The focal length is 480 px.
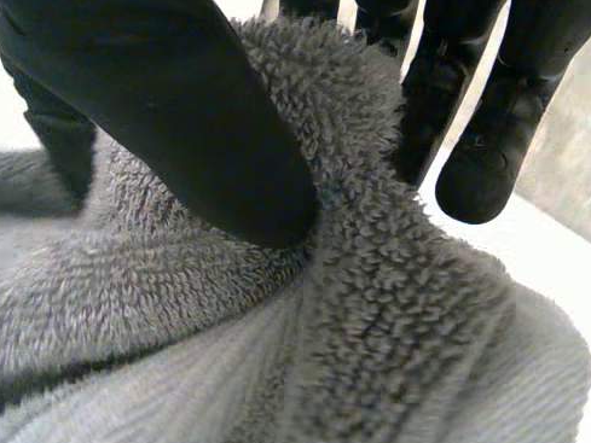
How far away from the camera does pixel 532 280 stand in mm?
451

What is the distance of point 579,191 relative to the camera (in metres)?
0.573

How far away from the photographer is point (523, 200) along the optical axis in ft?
2.042

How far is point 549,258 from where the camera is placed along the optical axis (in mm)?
506

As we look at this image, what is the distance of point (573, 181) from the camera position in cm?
57.6

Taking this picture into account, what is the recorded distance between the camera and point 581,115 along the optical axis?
55.8cm
